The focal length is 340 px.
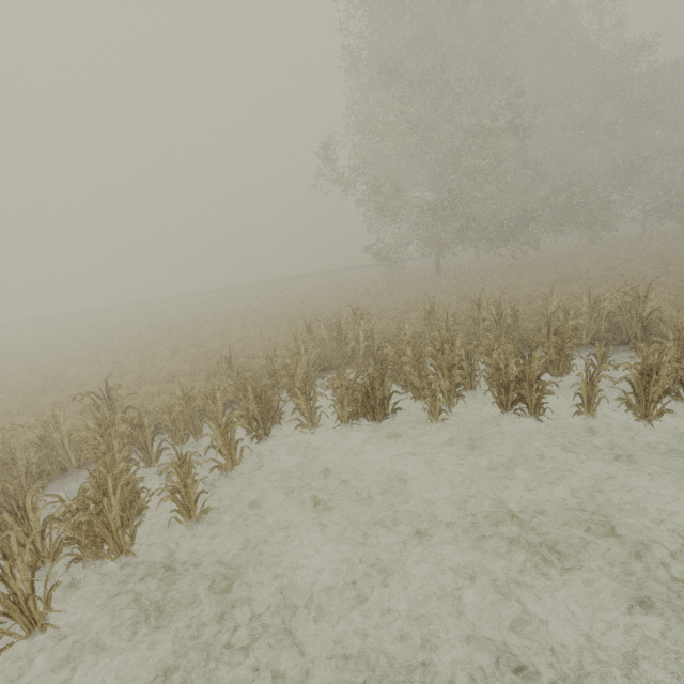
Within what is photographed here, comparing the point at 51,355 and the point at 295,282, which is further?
the point at 295,282

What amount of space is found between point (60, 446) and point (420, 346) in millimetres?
10210

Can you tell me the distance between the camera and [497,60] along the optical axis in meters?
16.7

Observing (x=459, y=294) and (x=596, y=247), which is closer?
(x=459, y=294)

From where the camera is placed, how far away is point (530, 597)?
4336mm

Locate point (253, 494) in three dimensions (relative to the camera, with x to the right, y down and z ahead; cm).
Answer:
(-176, 303, 681)

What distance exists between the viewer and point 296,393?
28.0ft

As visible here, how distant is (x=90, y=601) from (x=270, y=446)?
3.95 meters

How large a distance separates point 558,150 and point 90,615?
32.1m

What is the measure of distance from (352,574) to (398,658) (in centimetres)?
121

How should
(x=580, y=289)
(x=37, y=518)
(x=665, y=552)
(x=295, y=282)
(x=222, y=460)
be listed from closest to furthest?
1. (x=665, y=552)
2. (x=37, y=518)
3. (x=222, y=460)
4. (x=580, y=289)
5. (x=295, y=282)

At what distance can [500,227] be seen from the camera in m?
21.5

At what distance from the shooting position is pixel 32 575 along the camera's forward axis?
4391mm

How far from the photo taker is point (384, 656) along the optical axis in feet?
13.1

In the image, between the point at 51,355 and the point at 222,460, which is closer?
the point at 222,460

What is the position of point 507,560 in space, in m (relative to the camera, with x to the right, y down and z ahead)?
(2.34, 3.10, 4.85)

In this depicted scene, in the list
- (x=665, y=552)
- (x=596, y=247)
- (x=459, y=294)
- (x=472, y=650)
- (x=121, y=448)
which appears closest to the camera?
(x=472, y=650)

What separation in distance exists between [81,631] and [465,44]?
27881 mm

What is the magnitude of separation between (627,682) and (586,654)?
0.35 meters

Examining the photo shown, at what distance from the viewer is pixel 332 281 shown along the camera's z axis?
32.6 m

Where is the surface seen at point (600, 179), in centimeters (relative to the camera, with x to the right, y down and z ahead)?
(1936, -1223, 2566)

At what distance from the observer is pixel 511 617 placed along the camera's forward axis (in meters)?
4.16
